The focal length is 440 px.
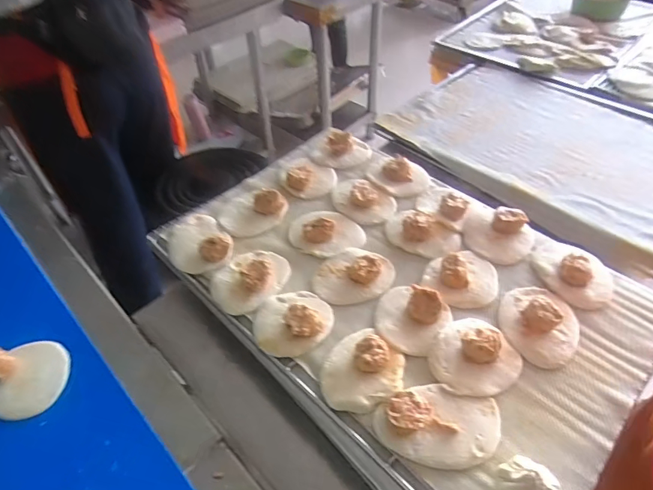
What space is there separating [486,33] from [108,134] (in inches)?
39.51

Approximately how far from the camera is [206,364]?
591 millimetres

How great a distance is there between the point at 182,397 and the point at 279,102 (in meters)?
2.160

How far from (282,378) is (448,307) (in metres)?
0.220

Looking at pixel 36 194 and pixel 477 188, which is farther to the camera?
pixel 36 194

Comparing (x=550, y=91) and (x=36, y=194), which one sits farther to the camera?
(x=36, y=194)

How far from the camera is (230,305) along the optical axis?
0.561 m

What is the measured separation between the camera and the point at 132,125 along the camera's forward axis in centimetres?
105.1

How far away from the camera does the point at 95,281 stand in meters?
0.646

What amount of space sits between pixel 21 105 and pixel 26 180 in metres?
1.124

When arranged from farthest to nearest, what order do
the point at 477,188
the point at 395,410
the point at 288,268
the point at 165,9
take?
the point at 165,9 → the point at 477,188 → the point at 288,268 → the point at 395,410

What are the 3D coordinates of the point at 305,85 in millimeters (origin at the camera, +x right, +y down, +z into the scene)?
(-119, -893, 2453)

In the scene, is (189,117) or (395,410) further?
(189,117)

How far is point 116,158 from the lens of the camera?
3.398 ft

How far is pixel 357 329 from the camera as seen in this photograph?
53.1 centimetres

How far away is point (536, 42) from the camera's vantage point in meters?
1.124

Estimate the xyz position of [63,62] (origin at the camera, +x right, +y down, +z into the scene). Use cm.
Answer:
(-53.3, -36.9, 88.6)

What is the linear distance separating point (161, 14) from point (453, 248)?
123.4 centimetres

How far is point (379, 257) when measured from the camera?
0.605 meters

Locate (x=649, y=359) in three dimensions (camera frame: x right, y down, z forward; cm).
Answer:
(36.9, 13.1, 50.0)

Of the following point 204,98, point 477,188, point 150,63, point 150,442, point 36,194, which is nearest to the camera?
point 150,442

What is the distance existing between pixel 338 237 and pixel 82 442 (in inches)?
15.53

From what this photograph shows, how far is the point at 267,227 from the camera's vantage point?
661 millimetres
